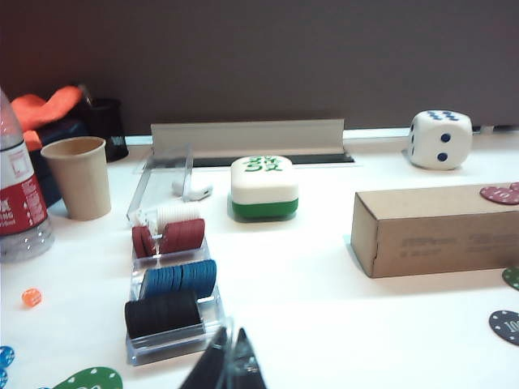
The paper cup at (x=78, y=177) is positioned to the gripper's left.
Relative to the end effector, the chip rack at (x=171, y=301) falls on the left.
In the gripper's forward direction, the gap from the tips to the bottle at (x=20, y=203) measures 26.3 centimeters.
The along-axis distance from the fingertips to the white-and-green case at (x=263, y=186) works out to 33.2 centimeters.
The fingertips would draw level with the box at (x=438, y=228) after a forward move of 23.0 centimeters.
